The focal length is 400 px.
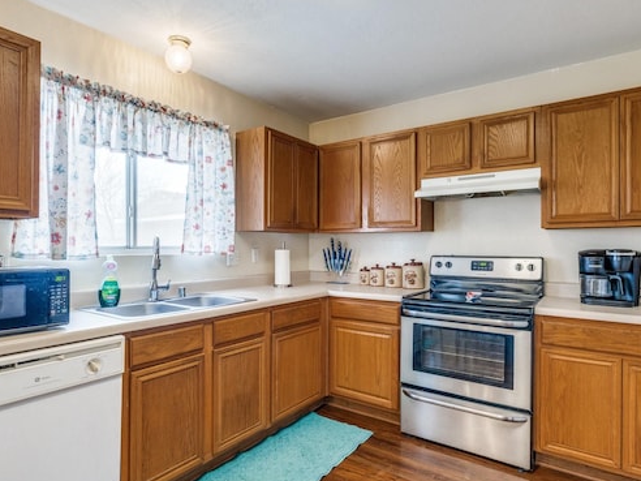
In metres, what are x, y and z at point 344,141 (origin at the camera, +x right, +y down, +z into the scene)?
(0.20, -0.84, 3.44)

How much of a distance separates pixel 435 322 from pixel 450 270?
25.5 inches

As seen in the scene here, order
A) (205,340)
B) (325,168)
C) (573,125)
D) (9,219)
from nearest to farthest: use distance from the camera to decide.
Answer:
(9,219), (205,340), (573,125), (325,168)

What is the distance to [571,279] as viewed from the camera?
2.72 meters

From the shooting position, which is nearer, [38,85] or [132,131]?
[38,85]

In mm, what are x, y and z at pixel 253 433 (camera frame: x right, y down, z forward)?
(-410, 1172, 2395)

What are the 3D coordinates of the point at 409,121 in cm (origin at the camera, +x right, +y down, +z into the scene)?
(75, -101, 344)

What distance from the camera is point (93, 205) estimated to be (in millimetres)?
2140

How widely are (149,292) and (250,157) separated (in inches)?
49.5

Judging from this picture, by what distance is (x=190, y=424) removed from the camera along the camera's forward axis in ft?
6.66

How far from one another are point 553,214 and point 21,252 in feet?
9.84

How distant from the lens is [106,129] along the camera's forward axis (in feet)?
7.39

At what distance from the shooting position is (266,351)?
8.22 feet

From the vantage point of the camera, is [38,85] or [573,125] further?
[573,125]

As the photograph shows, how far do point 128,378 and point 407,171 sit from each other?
234cm

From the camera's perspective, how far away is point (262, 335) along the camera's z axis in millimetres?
2484

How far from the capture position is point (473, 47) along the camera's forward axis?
2.53m

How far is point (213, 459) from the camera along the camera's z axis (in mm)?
2193

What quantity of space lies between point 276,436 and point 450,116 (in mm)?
2709

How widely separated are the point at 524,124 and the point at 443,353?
5.21 feet

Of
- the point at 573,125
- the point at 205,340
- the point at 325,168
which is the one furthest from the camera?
the point at 325,168

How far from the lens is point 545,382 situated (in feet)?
7.45

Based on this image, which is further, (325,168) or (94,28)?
(325,168)
